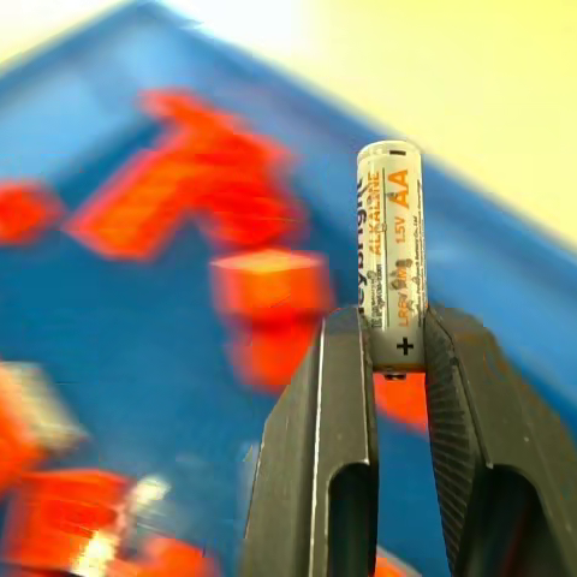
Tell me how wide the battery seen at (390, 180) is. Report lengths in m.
The battery seen at (390, 180): about 0.013m.
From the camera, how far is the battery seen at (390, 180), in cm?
Its depth is about 10.1cm.
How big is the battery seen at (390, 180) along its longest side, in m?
It's 0.051m long.
